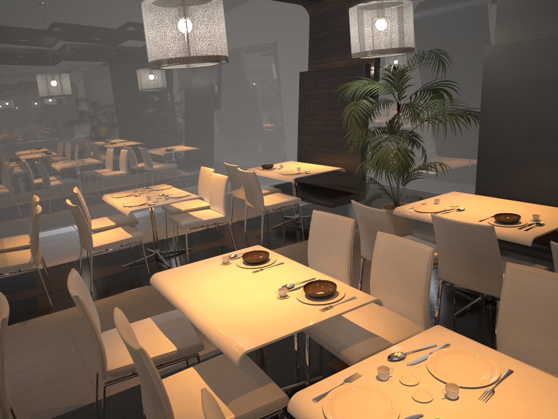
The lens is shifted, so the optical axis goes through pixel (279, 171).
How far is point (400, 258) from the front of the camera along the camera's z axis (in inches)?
105

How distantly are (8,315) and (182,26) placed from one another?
222 cm

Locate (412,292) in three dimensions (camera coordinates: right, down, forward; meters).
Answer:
(0.71, 0.64, 2.56)

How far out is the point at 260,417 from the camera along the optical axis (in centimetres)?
199

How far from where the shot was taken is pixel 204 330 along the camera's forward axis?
7.21 feet

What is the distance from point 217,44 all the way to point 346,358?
241 centimetres

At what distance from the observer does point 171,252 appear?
216 inches

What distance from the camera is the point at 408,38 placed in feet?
15.3

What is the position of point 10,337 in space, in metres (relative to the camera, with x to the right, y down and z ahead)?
(-2.13, 1.32, 3.82)

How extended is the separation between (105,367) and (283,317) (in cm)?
94

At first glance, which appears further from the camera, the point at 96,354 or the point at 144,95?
the point at 144,95

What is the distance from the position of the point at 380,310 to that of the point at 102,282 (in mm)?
3157

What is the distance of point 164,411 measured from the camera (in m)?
1.79

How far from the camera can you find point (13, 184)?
659 cm

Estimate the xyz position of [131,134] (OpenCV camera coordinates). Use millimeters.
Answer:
(-2263, -566, 7370)

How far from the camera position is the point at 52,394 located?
3009 millimetres

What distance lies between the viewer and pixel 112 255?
224 inches

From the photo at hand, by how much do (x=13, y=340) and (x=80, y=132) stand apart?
3.81 metres

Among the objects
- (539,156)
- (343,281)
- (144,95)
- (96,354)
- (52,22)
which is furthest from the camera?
(144,95)

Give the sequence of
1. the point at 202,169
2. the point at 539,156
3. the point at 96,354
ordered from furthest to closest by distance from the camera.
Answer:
the point at 202,169
the point at 539,156
the point at 96,354

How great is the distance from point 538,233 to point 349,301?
4.87ft

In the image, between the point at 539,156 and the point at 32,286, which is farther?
the point at 32,286
